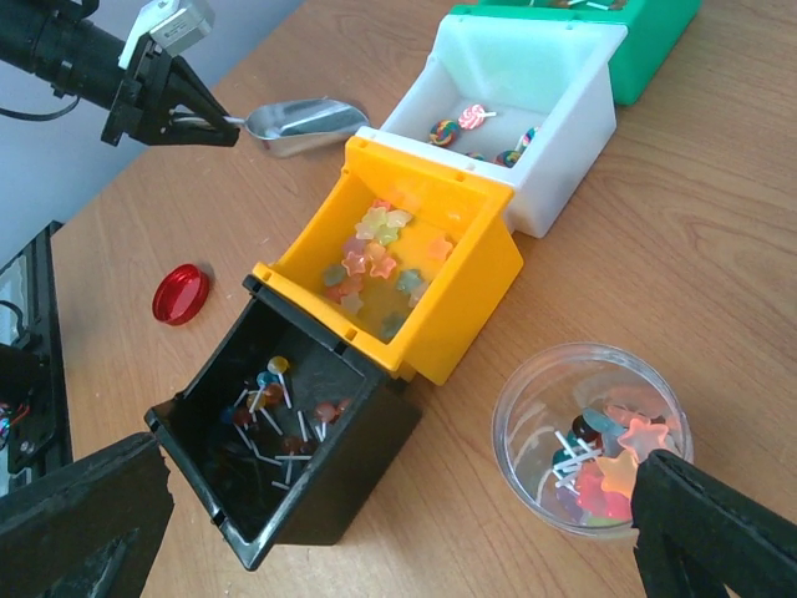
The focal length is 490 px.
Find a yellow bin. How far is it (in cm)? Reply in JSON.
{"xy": [452, 204], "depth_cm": 31.7}
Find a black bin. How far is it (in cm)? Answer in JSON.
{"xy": [244, 495], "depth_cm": 29.8}
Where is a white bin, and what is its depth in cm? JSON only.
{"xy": [538, 74], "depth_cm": 34.4}
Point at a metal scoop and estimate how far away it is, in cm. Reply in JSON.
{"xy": [289, 127], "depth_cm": 46.9}
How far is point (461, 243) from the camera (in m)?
0.27
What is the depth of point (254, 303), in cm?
37.0
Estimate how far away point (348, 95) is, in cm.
51.8
